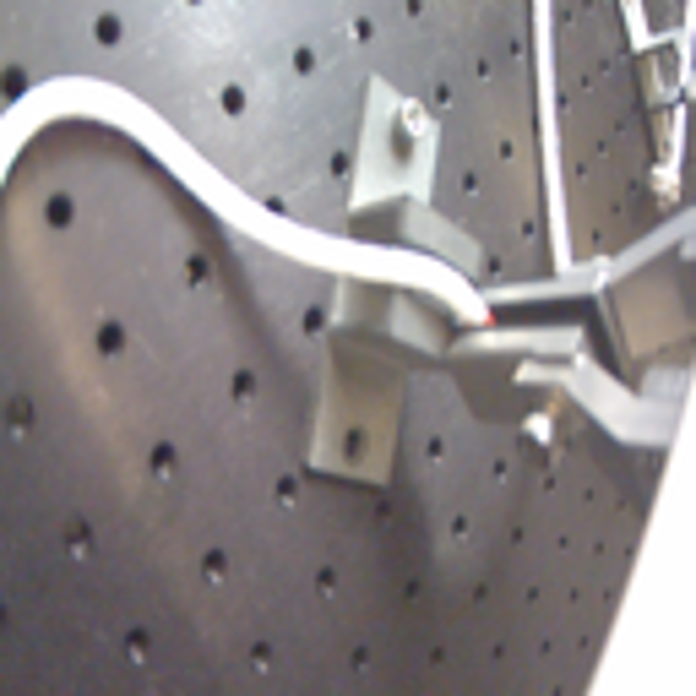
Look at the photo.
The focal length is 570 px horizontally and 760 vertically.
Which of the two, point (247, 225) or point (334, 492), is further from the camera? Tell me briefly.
It's point (334, 492).
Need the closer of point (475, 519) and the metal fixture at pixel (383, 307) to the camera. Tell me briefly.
I'd say the metal fixture at pixel (383, 307).
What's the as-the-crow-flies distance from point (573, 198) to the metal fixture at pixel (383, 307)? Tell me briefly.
Best guess: 13.8 cm.
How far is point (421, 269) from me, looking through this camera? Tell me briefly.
About 12.8 cm.
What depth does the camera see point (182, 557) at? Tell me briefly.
It's about 13.0 cm away.
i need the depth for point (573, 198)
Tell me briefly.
Point (573, 198) sits about 23.3 cm away.
